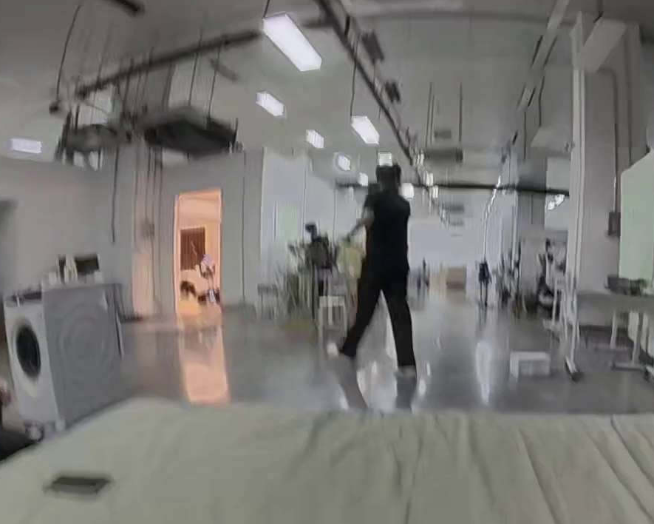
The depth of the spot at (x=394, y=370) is 3.42m.
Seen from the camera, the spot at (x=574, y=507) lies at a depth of 0.47m.
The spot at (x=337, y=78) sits 7.19m from the camera.
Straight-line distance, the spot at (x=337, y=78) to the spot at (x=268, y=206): 2.49m.
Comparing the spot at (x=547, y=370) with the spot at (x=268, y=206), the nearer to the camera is the spot at (x=547, y=370).
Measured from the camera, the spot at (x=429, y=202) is 7.35m away.
